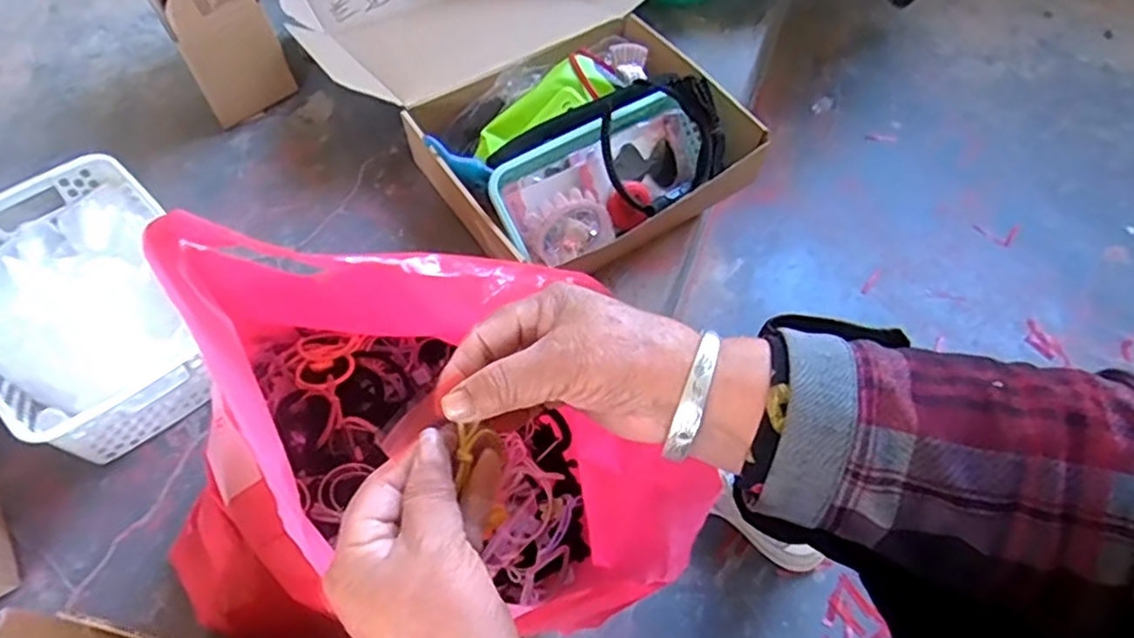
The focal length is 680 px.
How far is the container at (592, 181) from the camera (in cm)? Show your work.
Edges: (504, 229), (700, 134)
True size ≈ 23.4 cm
Apparent size = √((700 - 504)² + (229 - 134)²) = 218 px
Distance = focal length × true size / apparent size = 680 × 23.4 / 218 = 73.0 cm
